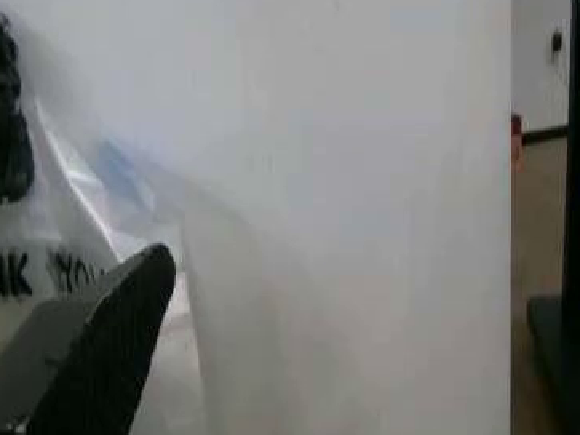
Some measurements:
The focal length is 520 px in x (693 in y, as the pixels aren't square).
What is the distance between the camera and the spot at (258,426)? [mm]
568
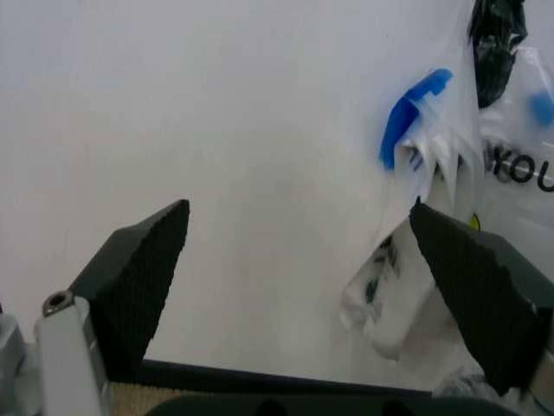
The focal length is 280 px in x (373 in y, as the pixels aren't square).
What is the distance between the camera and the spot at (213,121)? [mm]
441
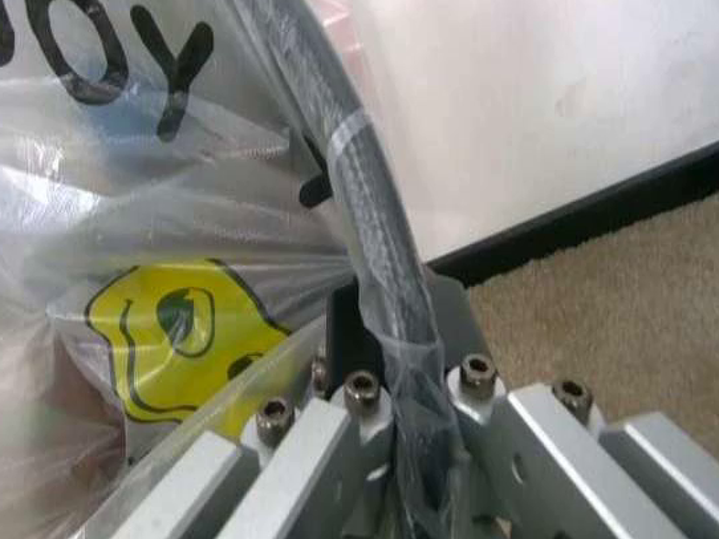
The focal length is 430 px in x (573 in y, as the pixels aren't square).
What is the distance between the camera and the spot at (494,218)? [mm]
518
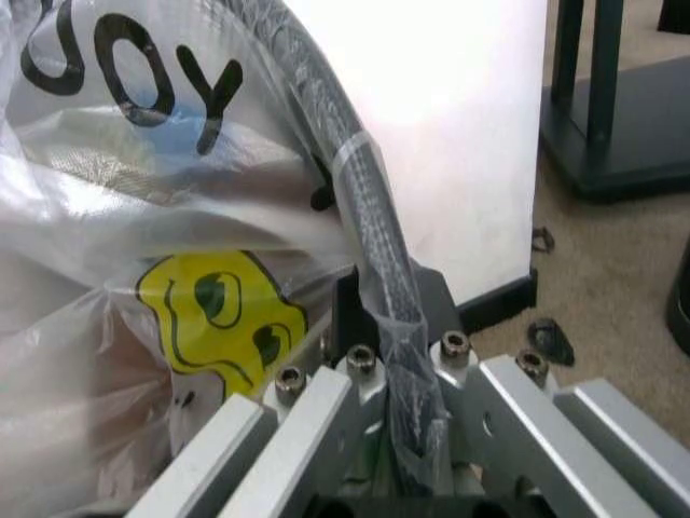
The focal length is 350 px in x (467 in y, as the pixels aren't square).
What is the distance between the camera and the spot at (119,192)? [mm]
137
